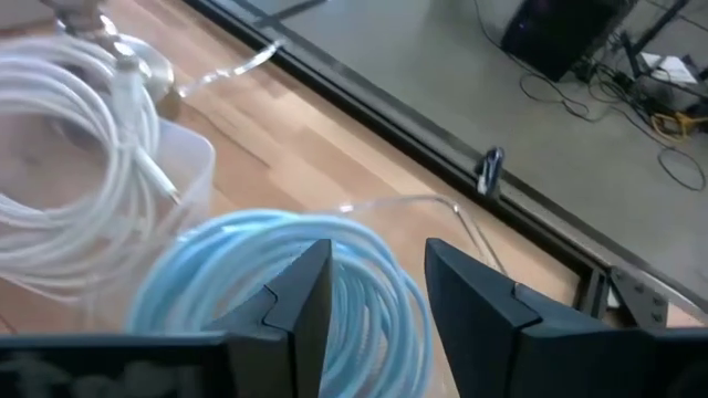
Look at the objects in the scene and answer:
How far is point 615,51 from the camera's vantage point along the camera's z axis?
8.108 ft

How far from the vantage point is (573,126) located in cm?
207.2

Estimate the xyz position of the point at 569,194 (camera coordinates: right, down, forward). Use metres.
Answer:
(1.067, -0.017, 1.758)

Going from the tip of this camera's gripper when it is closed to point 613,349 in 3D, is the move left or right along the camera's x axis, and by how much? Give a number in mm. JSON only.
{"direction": "right", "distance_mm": 21}

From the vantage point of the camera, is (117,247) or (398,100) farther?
(398,100)

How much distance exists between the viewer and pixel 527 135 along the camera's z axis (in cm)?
193.1

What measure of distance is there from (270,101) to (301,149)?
0.265 feet

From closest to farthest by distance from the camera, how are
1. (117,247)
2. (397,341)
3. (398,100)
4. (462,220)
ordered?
(397,341), (117,247), (462,220), (398,100)

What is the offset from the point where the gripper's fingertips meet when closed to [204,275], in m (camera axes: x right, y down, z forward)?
(-0.087, 0.022, 0.079)

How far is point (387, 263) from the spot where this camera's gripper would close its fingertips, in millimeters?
116

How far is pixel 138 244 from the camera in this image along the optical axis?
0.275 meters

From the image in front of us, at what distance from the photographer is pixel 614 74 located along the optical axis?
2437 mm

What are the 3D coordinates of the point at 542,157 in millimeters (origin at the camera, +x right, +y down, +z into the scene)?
(991, -207, 1863)

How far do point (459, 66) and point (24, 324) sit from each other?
2249 millimetres

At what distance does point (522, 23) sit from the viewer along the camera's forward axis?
2231 millimetres

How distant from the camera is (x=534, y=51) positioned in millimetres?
2274

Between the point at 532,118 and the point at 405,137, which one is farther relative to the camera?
the point at 532,118

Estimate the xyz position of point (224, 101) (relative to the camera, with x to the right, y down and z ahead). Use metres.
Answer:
(-0.147, -0.112, 0.418)

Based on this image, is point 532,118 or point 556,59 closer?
point 532,118

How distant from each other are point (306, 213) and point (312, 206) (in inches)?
0.43

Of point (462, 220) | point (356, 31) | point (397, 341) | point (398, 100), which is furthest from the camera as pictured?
point (356, 31)

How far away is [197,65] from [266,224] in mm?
327

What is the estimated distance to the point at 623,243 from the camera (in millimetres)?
1660

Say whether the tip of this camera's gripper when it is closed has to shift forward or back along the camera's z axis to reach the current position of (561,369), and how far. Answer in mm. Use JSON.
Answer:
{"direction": "back", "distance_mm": 56}

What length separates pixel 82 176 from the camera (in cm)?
32.9

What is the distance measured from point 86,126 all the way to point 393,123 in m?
0.305

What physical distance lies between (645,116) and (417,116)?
166.4 cm
